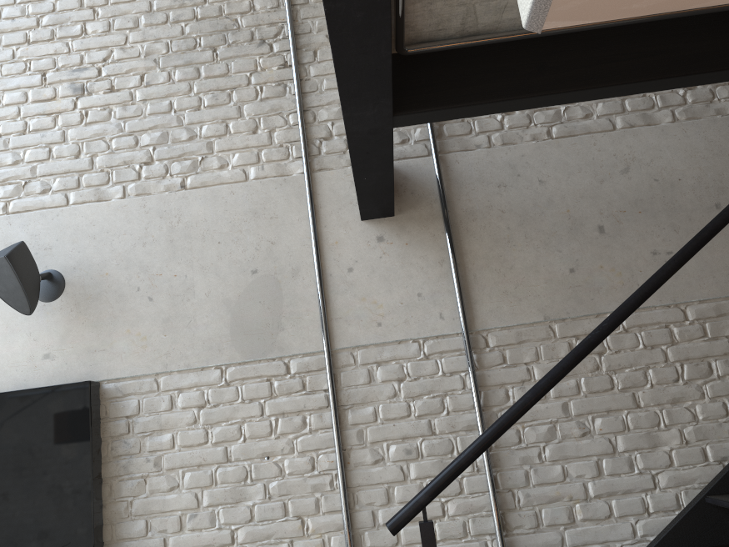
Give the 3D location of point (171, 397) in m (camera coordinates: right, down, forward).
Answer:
(-0.79, 0.50, 3.07)

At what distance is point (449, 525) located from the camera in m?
2.92

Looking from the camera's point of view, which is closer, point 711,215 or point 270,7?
point 711,215

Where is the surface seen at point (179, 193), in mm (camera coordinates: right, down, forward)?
(-819, -352, 3240)

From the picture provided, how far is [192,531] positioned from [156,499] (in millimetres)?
191

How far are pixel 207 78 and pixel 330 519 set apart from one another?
6.54 ft

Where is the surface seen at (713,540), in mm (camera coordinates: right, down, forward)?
(1212, 923, 2659)

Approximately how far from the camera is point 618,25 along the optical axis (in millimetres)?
2144

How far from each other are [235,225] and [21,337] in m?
1.01

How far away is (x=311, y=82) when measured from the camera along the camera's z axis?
3332 millimetres

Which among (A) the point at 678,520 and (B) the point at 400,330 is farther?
(B) the point at 400,330

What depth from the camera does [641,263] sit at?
10.1 feet

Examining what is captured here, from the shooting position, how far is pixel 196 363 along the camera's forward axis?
121 inches

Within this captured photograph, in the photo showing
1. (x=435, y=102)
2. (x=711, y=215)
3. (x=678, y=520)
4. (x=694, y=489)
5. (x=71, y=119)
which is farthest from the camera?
(x=71, y=119)

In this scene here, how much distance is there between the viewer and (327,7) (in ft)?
5.06

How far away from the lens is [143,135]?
3.31 m

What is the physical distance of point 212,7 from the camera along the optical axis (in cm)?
343

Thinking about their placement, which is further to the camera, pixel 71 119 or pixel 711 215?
pixel 71 119

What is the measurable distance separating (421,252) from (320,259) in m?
0.43

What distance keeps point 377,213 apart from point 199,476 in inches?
50.2

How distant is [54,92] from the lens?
338 cm

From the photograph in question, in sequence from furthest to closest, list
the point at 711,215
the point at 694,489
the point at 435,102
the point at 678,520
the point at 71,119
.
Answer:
the point at 71,119 > the point at 711,215 > the point at 694,489 > the point at 678,520 > the point at 435,102

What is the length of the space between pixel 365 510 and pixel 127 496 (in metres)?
0.94
